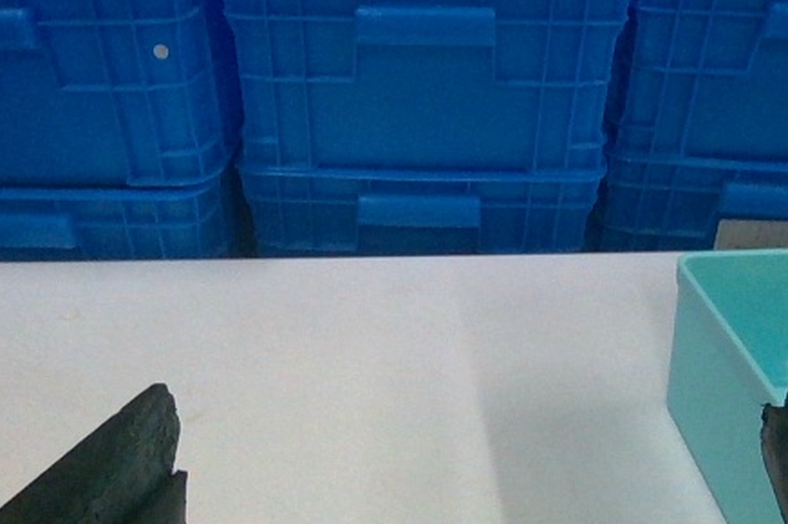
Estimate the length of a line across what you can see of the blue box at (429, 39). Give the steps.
Physical span ≈ 28.8 cm
Edge pixels: (237, 39), (615, 39)
Span in pixels = 615 - 237 = 378 px
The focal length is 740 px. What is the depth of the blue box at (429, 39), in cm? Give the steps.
Depth = focal length × physical span / span in pixels = 740 × 28.8 / 378 = 56.4 cm
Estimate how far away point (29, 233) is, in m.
0.58
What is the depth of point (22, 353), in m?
0.49
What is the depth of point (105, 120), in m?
0.55
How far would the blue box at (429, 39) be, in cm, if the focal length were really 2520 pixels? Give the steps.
Depth = focal length × physical span / span in pixels = 2520 × 28.8 / 378 = 192.0 cm
